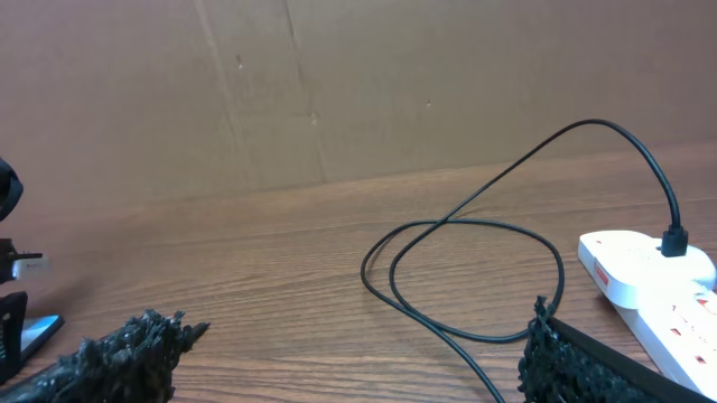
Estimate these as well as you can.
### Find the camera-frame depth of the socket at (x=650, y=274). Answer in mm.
259

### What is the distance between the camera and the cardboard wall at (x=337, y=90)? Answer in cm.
58.7

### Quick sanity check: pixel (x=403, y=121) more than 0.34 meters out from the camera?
yes

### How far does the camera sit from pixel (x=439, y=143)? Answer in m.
0.602

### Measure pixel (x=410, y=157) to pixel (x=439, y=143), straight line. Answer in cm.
5.3

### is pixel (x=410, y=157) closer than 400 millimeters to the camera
no

